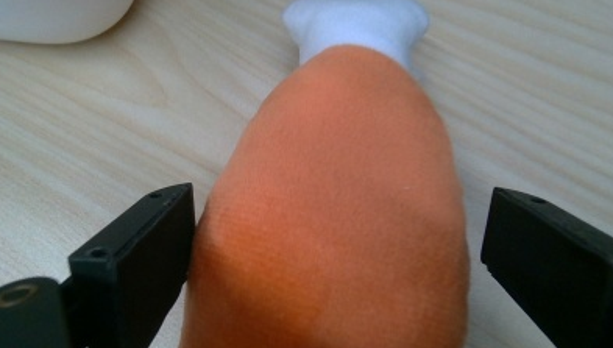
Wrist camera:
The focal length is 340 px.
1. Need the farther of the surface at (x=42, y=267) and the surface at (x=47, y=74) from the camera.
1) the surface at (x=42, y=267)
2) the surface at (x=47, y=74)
2
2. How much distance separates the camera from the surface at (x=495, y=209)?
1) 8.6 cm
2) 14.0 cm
1
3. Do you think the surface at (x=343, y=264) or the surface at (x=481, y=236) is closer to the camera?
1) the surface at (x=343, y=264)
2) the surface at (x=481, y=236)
1
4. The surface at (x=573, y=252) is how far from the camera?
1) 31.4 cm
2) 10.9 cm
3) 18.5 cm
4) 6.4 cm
4
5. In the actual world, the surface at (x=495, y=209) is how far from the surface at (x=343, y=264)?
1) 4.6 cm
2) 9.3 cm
1
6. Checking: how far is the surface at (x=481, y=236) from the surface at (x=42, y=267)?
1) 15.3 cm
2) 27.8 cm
1
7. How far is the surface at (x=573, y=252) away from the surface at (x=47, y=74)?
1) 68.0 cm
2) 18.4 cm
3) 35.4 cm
2
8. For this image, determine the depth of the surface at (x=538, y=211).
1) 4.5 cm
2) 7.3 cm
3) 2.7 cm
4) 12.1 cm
2
